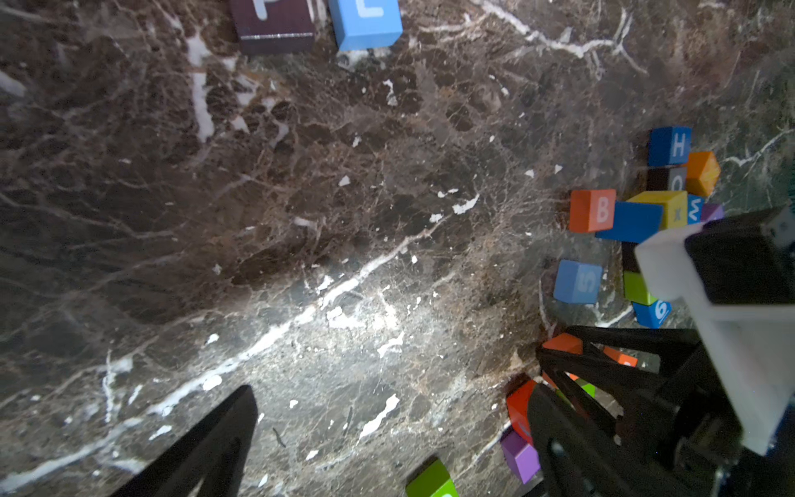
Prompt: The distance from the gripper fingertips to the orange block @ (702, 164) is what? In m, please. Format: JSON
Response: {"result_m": 0.355}

